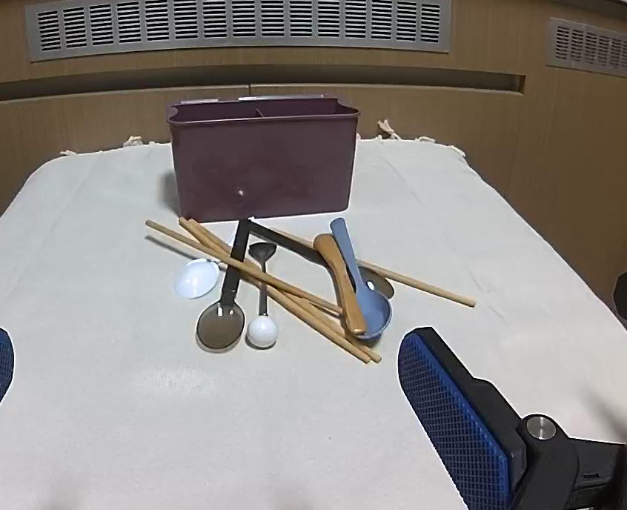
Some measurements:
Nearer to camera: the spot at pixel <115, 494>, or the spot at pixel <560, 147>?
Answer: The spot at pixel <115, 494>
which of the spot at pixel <407, 504> and the spot at pixel <426, 110> does the camera see from farther away
Answer: The spot at pixel <426, 110>
How far from the camera would you say the spot at pixel <91, 13> is in metres?
Answer: 0.476 m
Depth of the spot at pixel <141, 386> from the viewer in metres?
Answer: 0.270 m
